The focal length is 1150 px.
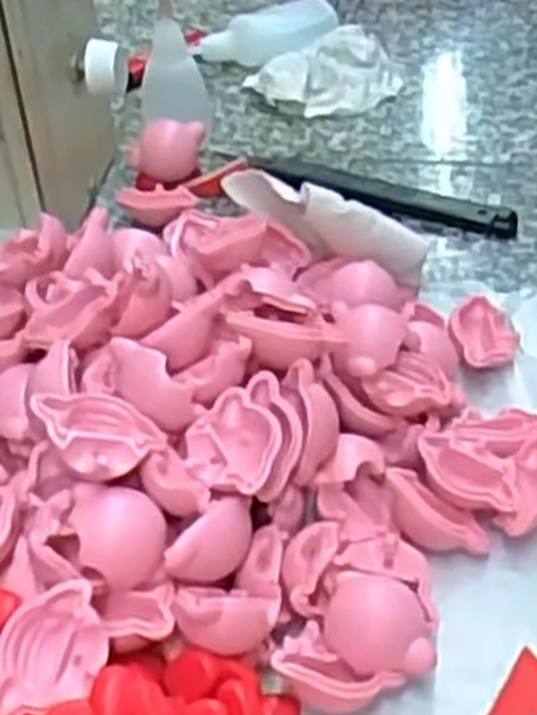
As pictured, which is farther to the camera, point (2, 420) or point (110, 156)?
point (110, 156)

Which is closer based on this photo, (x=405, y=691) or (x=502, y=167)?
(x=405, y=691)

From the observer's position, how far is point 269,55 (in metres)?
0.670

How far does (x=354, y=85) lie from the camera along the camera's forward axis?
2.092 feet

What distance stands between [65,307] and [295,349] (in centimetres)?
7.7

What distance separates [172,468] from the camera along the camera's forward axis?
13.44 inches

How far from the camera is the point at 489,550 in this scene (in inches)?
14.37

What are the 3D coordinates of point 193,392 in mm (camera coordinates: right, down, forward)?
(-22, 10, 356)

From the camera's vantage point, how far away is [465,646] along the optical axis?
1.118 feet

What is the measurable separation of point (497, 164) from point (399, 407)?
239 millimetres

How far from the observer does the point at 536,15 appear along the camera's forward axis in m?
0.730

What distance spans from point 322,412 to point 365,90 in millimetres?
321

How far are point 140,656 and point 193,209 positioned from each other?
0.841ft

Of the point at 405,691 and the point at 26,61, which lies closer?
the point at 405,691

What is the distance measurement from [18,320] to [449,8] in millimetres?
453

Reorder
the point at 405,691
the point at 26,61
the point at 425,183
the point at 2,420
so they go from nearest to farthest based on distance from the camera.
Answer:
the point at 405,691 → the point at 2,420 → the point at 26,61 → the point at 425,183

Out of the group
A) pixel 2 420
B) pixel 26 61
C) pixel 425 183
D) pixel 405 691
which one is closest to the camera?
pixel 405 691

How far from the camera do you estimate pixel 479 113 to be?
623 mm

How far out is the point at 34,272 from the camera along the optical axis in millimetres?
412

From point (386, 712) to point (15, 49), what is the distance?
27.9 cm

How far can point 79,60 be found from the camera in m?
0.517

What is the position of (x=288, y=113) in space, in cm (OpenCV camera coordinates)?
(1.1, -13.4, 62.8)

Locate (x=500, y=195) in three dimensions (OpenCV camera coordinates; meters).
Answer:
(0.112, -0.078, 0.544)
